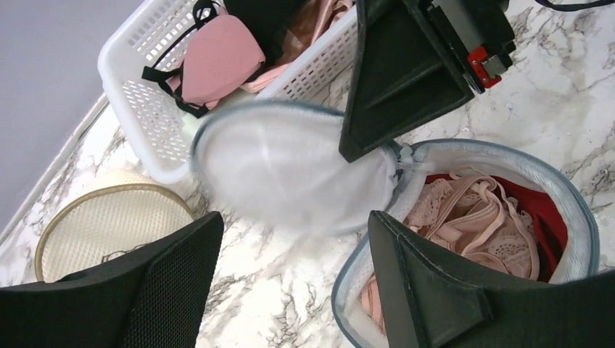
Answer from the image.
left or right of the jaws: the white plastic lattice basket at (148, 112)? left
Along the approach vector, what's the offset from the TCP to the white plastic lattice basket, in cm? 24.1cm
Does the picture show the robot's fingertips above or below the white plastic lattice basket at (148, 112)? below
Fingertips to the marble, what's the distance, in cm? 29.8cm
